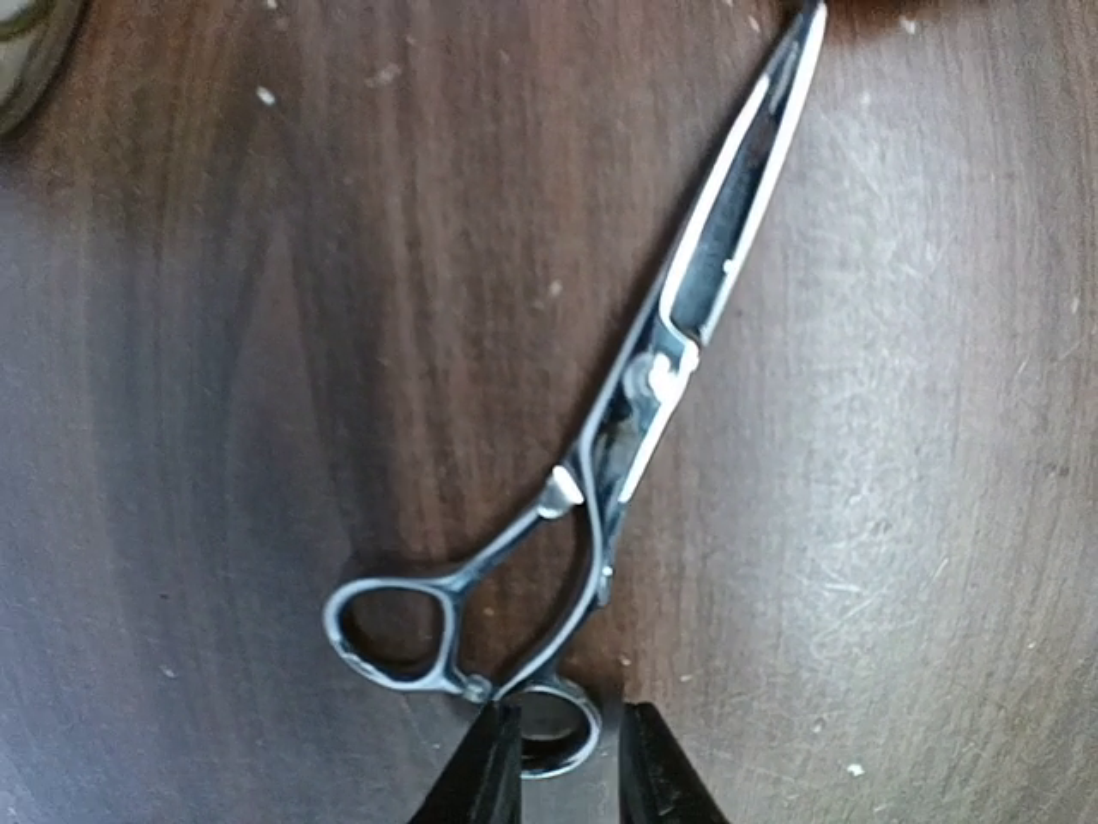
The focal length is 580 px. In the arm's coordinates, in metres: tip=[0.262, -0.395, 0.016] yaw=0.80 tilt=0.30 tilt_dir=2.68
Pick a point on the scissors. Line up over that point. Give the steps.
Scissors: at (596, 472)
Going straight down, the gripper lands at: (573, 702)
Offset right in the image ≈ 0.003 m
Offset up in the image ≈ 0.045 m
Image right, in the arm's axes = (cos(yaw), sin(yaw)) = (cos(0.80), sin(0.80)) = (0.697, 0.717)
Image up, in the arm's axes = (-sin(yaw), cos(yaw)) = (-0.717, 0.697)
Move = offset right × image right + offset up × image up = 0.003 × (0.697, 0.717) + 0.045 × (-0.717, 0.697) = (-0.030, 0.034) m
New position = tip + move = (0.262, -0.395) + (-0.030, 0.034) = (0.232, -0.361) m
Length of the move = √((-0.030)² + 0.034²) = 0.045 m
Lined up already (within 0.02 m)? 0.045 ≥ 0.02, so no
